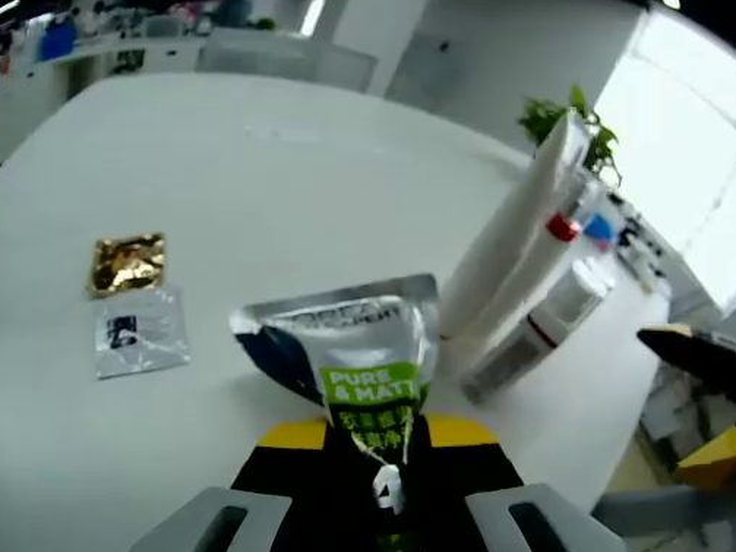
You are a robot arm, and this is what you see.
### depth of the green sachet at (x=373, y=387)
Answer in a sentence.
It's roughly 9.6 cm from the lens.

### Check if point (x=512, y=141) is closer to camera than point (x=284, y=242). Reply YES or NO.
NO

### In this picture, how far from the camera is point (x=205, y=62)? Tell me briefly.
75.9 cm.

### Tell me the distance from the viewpoint to point (x=486, y=394). Tell me briefly.
Estimated at 19.7 cm.

### Which sits further from the lens, point (x=577, y=150) or point (x=448, y=356)? Answer in a sentence.
My answer is point (x=448, y=356).

